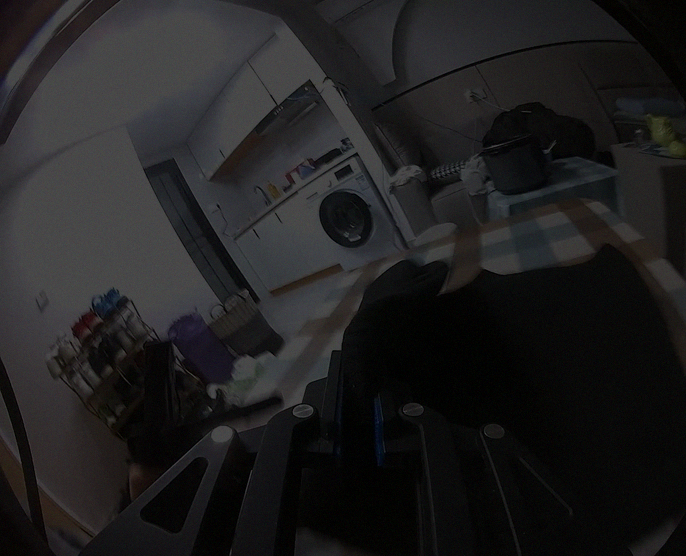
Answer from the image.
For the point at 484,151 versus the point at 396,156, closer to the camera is the point at 484,151.
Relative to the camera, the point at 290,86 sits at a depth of 195 centimetres.
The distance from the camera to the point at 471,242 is 47 centimetres.
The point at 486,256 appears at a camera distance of 40 centimetres.
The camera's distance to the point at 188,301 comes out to 247 centimetres.
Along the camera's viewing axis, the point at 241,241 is 323 centimetres out.
